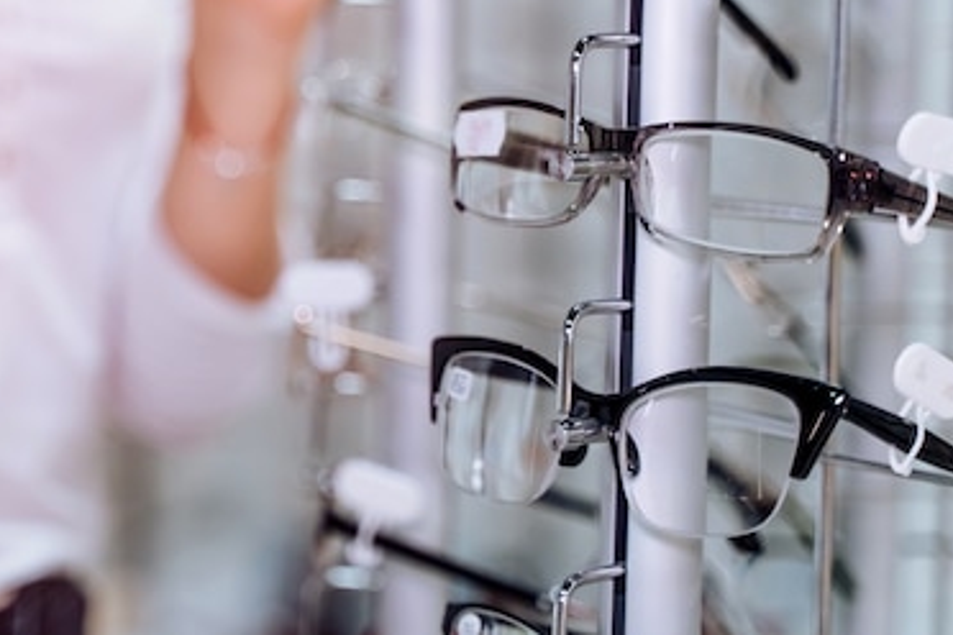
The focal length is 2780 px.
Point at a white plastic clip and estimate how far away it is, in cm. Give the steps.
Pixel: (933, 160)
Edges: (908, 241), (949, 116)
Size in the image = sqrt((949 - 908)^2 + (241 - 116)^2) = 132 px
Real size ≈ 3.7 cm
Depth = focal length * real size / size in the image = 2780 * 3.7 / 132 = 77.9 cm
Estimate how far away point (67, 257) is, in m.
1.080
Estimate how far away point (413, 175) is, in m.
1.015
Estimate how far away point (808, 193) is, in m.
0.774
